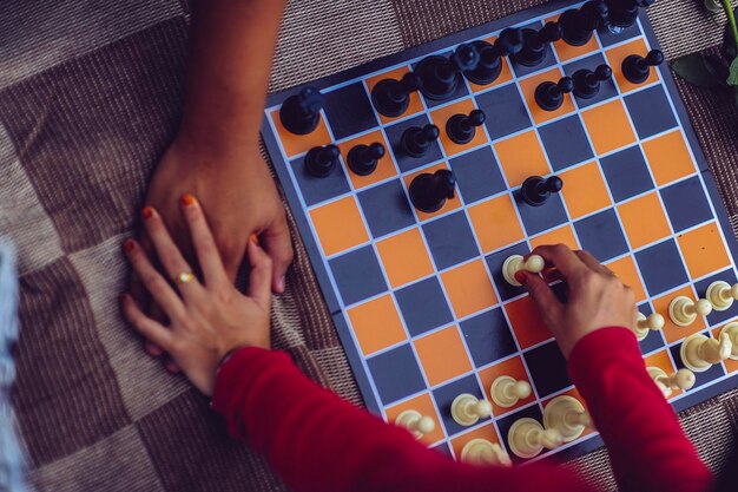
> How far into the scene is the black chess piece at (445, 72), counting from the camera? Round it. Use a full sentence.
The black chess piece at (445, 72) has a depth from the camera of 0.98 meters.
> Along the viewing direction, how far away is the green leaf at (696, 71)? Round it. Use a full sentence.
The depth at the green leaf at (696, 71) is 1.06 meters.
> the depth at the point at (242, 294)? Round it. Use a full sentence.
Measured from the camera, the point at (242, 294) is 0.94 meters away.
